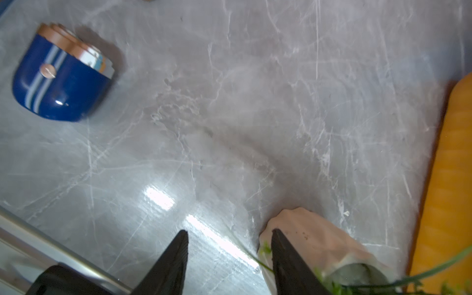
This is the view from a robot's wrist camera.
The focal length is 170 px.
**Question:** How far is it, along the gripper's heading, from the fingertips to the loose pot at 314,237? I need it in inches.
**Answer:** 1.0 in

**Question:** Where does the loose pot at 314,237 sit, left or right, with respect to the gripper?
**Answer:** right

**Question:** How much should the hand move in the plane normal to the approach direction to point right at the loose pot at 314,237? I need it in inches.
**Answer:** 2.6 in right, 1.4 in down

